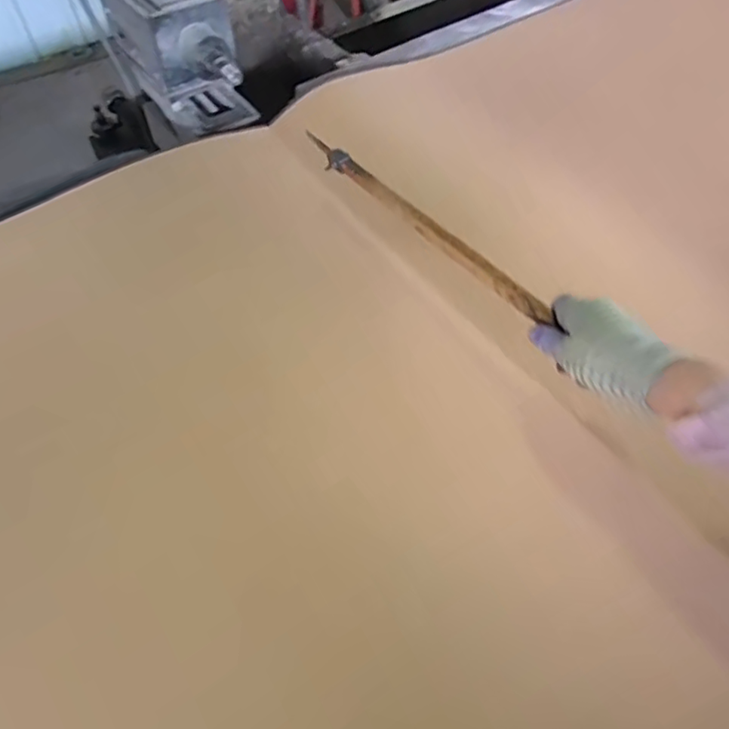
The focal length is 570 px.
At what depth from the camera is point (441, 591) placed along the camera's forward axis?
0.591 meters

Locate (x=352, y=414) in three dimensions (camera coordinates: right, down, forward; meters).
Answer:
(-0.014, 0.056, 0.636)

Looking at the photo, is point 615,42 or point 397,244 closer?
point 397,244

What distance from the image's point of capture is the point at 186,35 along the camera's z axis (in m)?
0.931

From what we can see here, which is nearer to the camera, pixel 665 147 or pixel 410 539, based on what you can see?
pixel 410 539

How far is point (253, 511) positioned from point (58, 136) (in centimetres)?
220.2

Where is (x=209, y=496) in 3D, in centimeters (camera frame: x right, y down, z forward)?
(-15.0, 12.7, 54.7)

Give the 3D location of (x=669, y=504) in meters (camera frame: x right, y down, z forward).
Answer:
(0.316, 0.144, 0.599)

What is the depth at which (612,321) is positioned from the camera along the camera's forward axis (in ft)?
1.560

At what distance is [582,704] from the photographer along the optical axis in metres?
0.546

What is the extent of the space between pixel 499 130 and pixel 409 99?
0.684ft

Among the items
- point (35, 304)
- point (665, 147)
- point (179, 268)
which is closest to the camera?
point (35, 304)

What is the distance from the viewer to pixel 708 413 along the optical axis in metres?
0.386

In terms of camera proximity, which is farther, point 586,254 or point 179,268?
point 586,254

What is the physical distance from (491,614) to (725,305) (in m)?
0.765

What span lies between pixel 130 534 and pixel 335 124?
87.6 cm

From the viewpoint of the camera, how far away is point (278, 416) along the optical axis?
0.615 metres

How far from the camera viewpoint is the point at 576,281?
1156mm

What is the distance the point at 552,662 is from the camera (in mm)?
563

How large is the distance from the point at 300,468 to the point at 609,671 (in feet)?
1.159

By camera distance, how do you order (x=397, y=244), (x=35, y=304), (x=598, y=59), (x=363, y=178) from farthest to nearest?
1. (x=598, y=59)
2. (x=397, y=244)
3. (x=363, y=178)
4. (x=35, y=304)

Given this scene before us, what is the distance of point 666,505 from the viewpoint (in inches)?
23.56

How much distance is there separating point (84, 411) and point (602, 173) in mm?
1109
